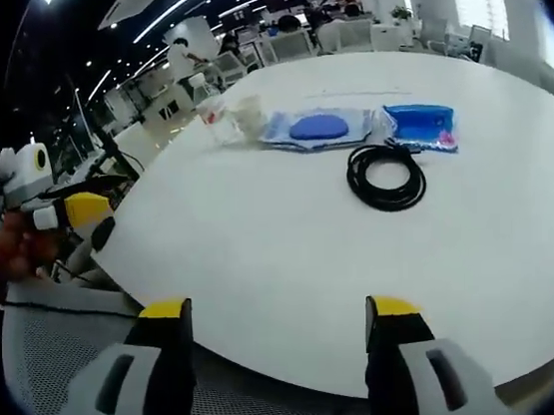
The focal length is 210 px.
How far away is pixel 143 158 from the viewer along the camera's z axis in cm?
174.4

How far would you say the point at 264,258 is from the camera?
0.786 feet

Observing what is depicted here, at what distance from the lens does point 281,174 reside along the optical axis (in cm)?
32.6

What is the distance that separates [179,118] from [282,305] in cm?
476.5

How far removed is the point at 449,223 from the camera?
18.1 centimetres

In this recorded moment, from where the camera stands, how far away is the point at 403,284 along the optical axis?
0.166 meters

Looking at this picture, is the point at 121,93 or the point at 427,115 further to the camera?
the point at 121,93

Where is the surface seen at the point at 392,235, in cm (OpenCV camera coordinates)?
(12.5, 3.0, 20.2)

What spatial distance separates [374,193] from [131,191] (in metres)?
0.619

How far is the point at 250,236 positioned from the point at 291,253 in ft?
0.211

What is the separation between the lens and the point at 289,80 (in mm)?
662

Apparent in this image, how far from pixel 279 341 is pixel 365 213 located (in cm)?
16.8

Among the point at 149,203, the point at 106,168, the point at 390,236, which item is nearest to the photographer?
the point at 390,236

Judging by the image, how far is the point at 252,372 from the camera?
0.158 meters

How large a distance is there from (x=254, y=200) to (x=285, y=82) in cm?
55.8

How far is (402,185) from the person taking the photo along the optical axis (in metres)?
0.237

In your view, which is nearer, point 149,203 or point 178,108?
point 149,203

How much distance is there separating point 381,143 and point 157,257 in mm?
409

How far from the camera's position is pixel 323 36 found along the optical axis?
159.3cm

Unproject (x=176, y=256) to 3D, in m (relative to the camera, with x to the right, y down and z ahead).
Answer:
(-0.152, 0.074, 0.287)

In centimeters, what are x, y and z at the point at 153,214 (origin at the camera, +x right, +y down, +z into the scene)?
(-25.8, 1.5, 38.6)

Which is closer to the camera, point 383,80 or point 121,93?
point 383,80

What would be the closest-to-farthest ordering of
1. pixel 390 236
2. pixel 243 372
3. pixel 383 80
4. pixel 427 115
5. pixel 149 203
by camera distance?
pixel 243 372
pixel 390 236
pixel 427 115
pixel 149 203
pixel 383 80
